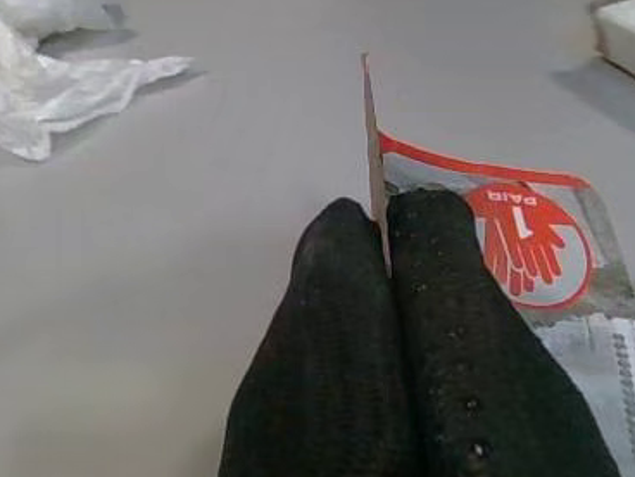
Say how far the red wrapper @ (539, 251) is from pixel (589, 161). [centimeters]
Around 9.7 centimeters.

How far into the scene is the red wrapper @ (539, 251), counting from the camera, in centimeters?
Looks like 12.8 centimeters.

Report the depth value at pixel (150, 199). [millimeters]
The camera is 229 millimeters from pixel (150, 199).

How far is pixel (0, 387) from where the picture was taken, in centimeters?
Roughly 17.8 centimeters from the viewpoint.

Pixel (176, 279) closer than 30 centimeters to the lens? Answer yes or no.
Yes.

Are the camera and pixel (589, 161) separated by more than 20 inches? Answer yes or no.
No.

